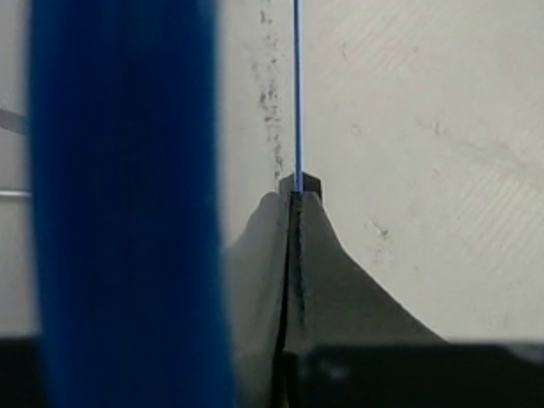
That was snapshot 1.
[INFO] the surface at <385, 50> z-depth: 0.327 meters
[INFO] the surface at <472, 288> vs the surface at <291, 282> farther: the surface at <472, 288>
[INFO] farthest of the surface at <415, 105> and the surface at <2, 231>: the surface at <415, 105>
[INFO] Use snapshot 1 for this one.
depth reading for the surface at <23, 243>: 0.260 meters
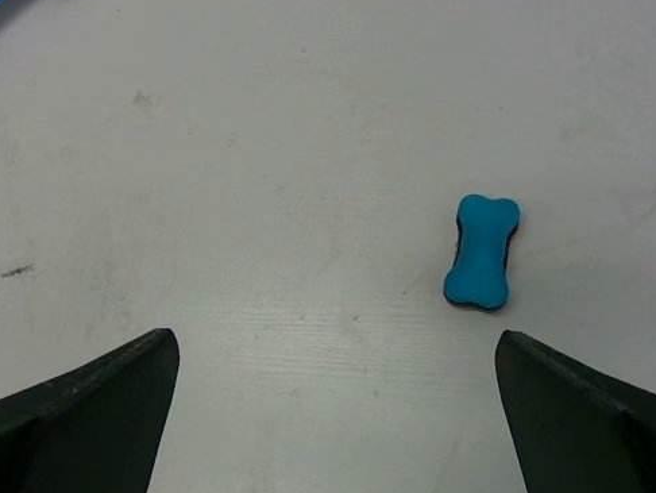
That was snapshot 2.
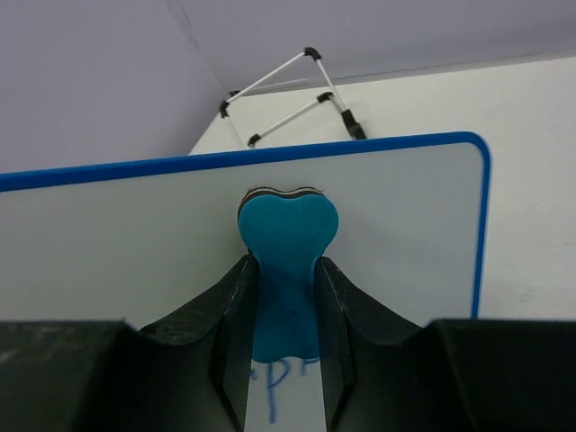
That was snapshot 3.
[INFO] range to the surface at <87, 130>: 0.591 meters
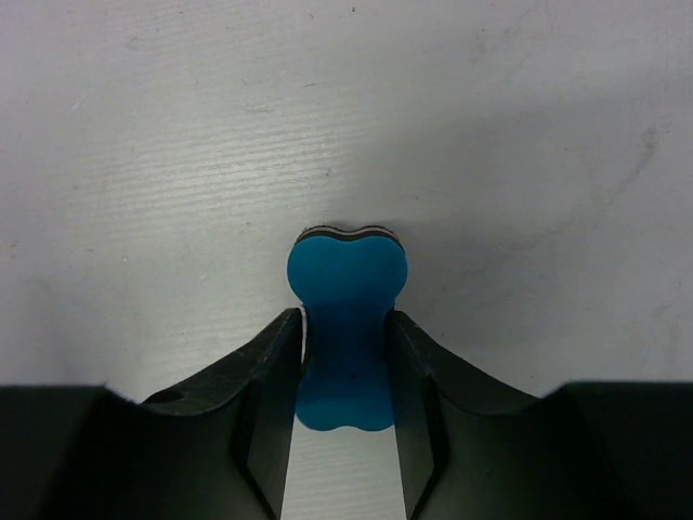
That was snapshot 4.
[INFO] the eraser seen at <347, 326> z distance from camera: 0.138 meters
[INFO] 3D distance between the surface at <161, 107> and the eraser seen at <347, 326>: 0.108 meters
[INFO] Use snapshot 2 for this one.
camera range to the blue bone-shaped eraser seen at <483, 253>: 0.324 meters
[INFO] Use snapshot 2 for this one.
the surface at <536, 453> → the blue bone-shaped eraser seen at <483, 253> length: 0.218 meters
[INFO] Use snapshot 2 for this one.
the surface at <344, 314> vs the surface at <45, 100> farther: the surface at <45, 100>
